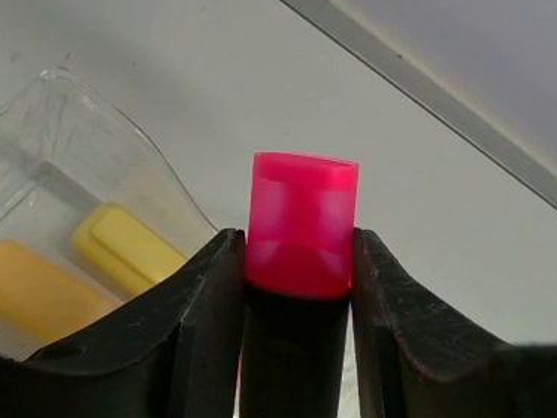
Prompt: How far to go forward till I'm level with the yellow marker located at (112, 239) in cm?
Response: 3.8 cm

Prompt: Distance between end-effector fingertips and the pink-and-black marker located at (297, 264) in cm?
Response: 2.4 cm

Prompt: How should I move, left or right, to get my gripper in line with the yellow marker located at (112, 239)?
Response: Left

